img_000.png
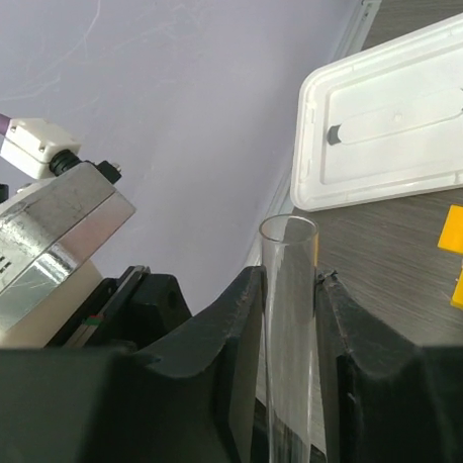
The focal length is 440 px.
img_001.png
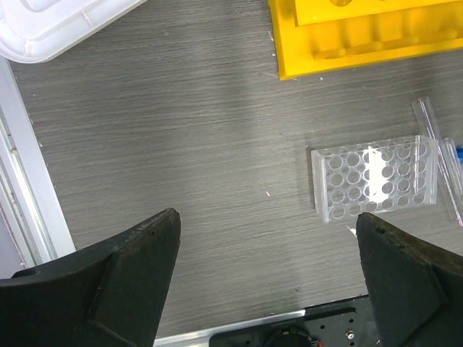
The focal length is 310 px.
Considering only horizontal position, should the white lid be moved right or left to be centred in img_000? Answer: left
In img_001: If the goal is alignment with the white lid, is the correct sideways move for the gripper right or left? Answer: left
